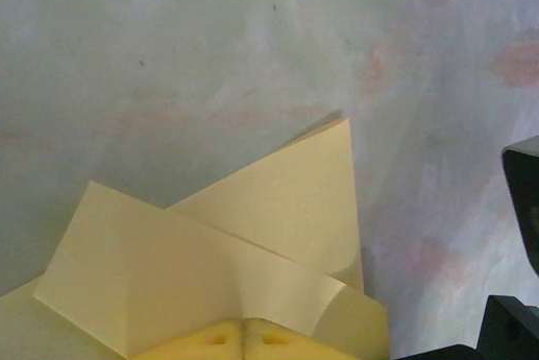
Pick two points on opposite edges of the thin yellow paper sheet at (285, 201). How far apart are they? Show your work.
True size ~ 3.1 cm
Edges: (266, 248), (317, 129)
Size in the image = sqrt((317 - 266)**2 + (248 - 129)**2) = 129 px
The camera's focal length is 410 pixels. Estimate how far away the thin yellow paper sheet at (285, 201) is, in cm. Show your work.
Distance from the camera = focal length * true size / size in the image = 410 * 3.1 / 129 = 9.9 cm
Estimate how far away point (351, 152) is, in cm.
11.2
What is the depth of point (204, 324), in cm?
8.6
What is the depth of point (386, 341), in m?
0.14
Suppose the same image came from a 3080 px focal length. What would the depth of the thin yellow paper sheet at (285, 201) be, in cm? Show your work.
Distance from the camera = focal length * true size / size in the image = 3080 * 3.1 / 129 = 74.0 cm
